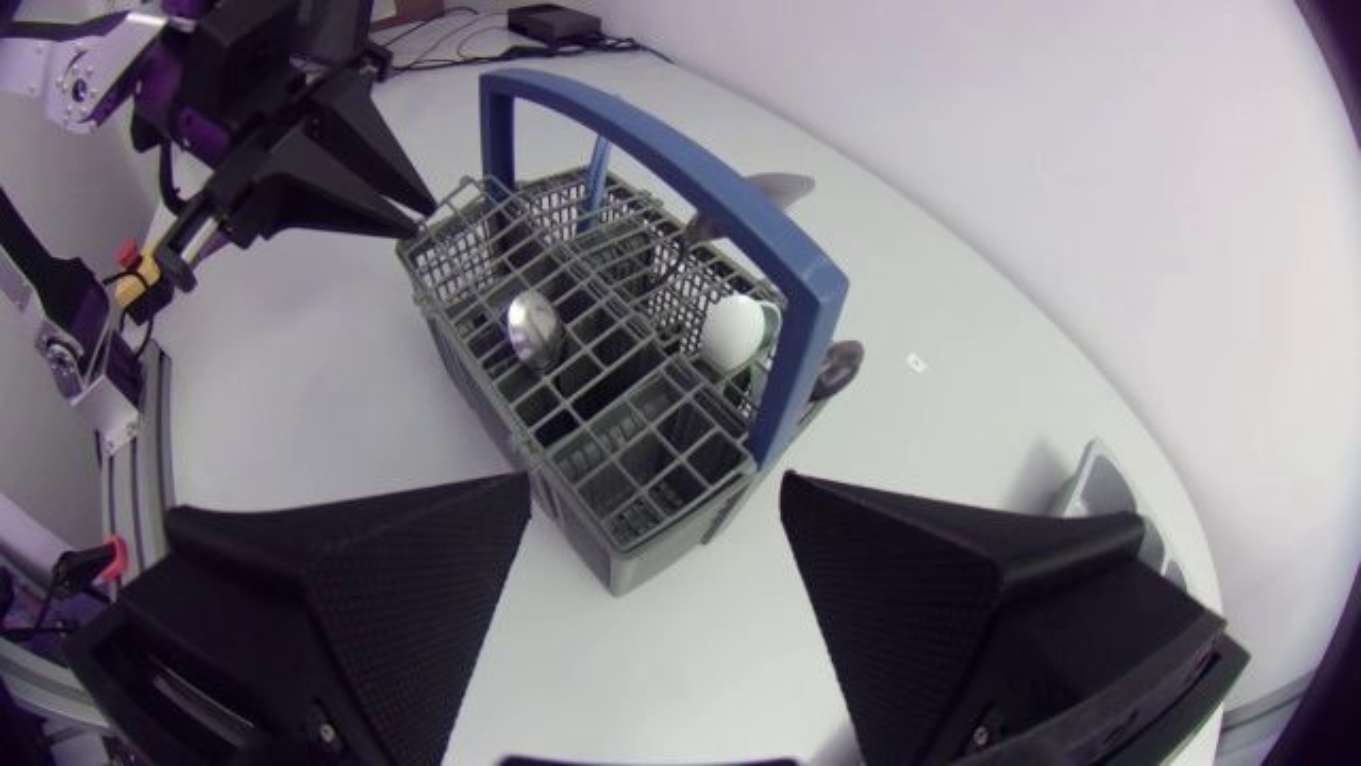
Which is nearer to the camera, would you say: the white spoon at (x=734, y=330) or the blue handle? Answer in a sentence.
The blue handle is nearer the lens.
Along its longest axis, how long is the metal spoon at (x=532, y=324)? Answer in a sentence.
I make the metal spoon at (x=532, y=324) about 0.033 meters.
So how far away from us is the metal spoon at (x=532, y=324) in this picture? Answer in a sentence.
It's roughly 0.190 meters from the lens.
